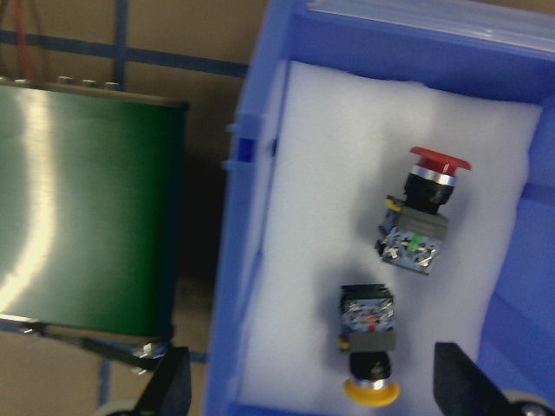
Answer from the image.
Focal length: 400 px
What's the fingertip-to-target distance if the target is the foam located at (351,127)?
Roughly 0.191 m.
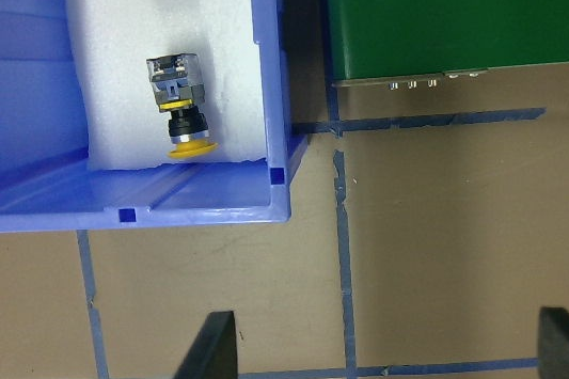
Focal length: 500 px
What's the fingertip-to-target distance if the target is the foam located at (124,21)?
Roughly 0.337 m.
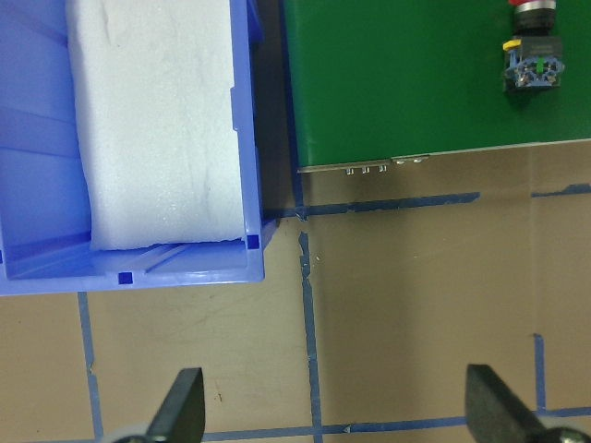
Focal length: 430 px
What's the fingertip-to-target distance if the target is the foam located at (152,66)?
Roughly 0.350 m.
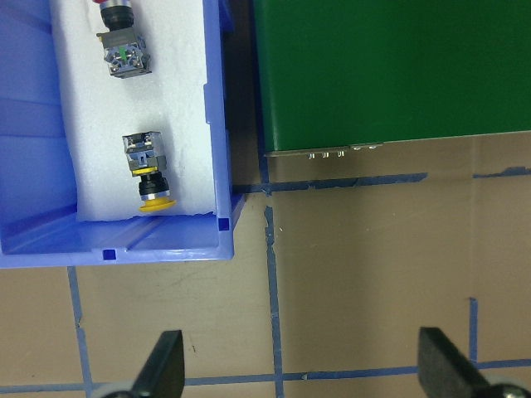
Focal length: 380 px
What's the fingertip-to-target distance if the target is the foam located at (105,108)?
Roughly 0.338 m.
